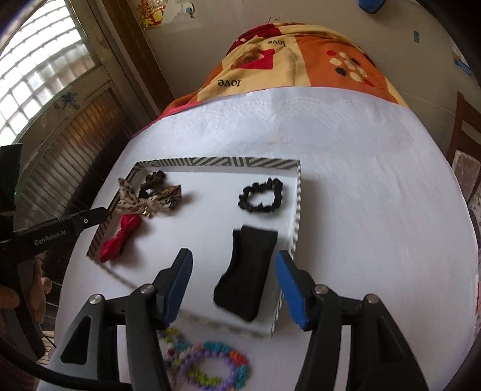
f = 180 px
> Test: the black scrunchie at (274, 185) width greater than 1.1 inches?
yes
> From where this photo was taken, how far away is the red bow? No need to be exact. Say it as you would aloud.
ten inches
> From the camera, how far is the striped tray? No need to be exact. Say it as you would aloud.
eleven inches
